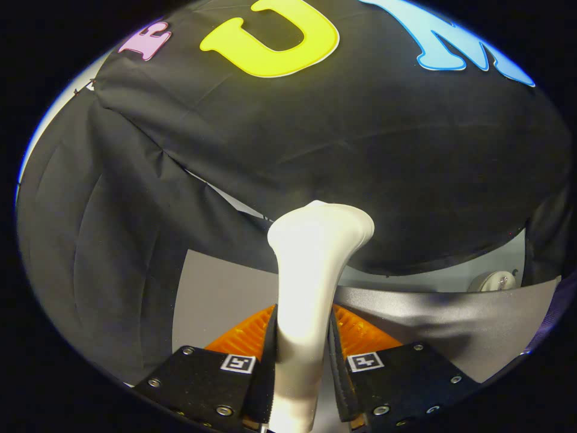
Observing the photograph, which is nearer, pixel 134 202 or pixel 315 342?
pixel 315 342

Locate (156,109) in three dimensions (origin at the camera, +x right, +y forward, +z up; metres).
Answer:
(-0.398, 0.398, 0.367)

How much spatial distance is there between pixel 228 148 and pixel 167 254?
20.37 inches

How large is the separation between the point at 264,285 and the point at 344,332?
0.124 metres

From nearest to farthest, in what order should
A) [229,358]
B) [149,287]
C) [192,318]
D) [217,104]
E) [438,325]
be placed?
[229,358] → [438,325] → [192,318] → [217,104] → [149,287]

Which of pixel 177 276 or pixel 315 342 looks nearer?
pixel 315 342

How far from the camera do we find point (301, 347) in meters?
0.093

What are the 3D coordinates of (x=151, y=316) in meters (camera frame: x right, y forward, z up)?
(-0.591, 0.572, -0.466)

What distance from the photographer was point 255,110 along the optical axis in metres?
0.434

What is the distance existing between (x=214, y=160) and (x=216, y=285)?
51.6 cm

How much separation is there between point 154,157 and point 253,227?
1.885 feet

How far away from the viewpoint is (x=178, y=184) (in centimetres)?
65.1

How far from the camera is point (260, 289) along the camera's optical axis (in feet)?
0.659

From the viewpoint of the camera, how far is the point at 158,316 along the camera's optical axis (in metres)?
0.603

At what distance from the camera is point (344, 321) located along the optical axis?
104mm

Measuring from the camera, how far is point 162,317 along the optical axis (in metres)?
0.615

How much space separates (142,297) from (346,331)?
2.740 feet

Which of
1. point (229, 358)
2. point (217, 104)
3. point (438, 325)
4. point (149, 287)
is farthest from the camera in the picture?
point (149, 287)

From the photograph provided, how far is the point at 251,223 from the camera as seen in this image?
92.5 cm

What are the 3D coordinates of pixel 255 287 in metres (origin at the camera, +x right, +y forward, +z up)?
(-0.039, 0.207, -0.091)

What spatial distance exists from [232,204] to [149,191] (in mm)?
377

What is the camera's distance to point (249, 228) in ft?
2.995

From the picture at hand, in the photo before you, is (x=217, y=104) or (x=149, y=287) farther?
(x=149, y=287)
